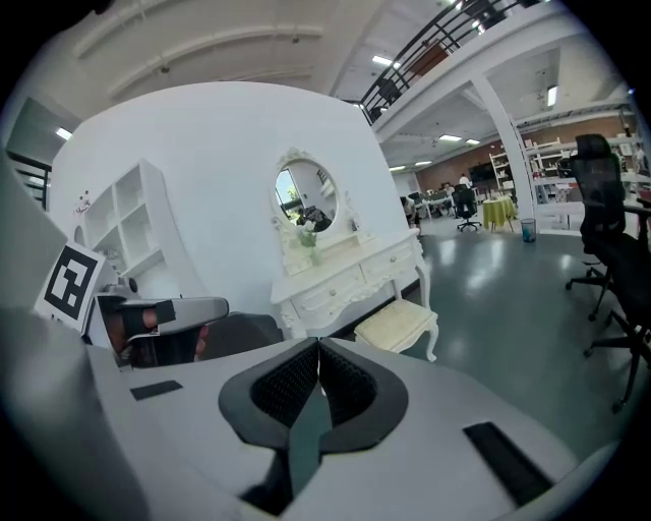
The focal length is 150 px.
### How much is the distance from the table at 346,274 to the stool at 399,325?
approximately 37.1 cm

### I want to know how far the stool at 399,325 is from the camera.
approximately 68.6 cm

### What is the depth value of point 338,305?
approximately 77.2 cm

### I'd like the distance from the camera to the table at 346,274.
approximately 78.2 cm

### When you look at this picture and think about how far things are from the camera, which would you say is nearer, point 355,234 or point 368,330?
point 368,330

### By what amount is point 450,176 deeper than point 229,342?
approximately 332.6 cm

